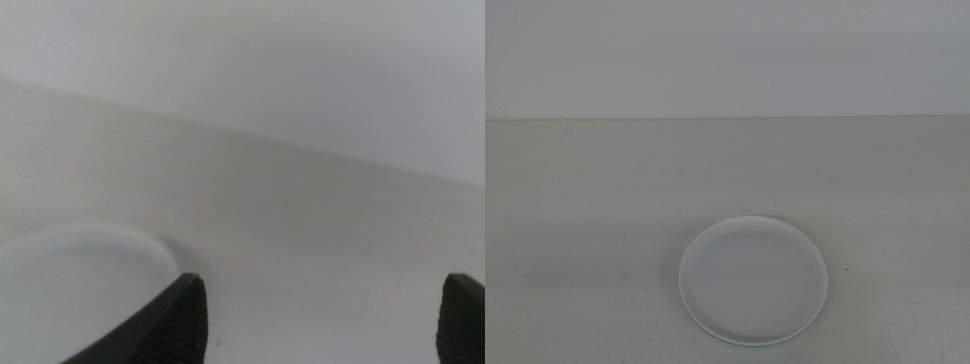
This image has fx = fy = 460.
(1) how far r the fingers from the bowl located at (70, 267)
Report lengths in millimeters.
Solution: Roughly 394 millimeters.
